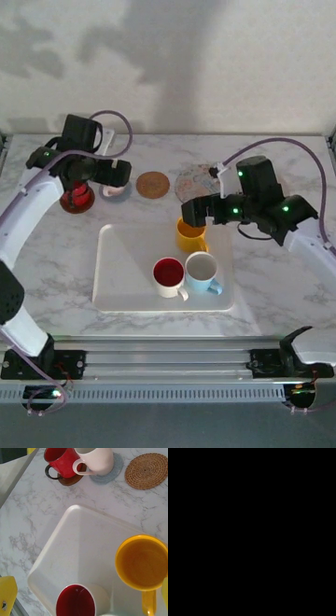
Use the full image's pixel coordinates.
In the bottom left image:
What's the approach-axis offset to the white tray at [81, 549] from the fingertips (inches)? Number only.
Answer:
9.9
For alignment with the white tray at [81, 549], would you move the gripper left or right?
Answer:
left
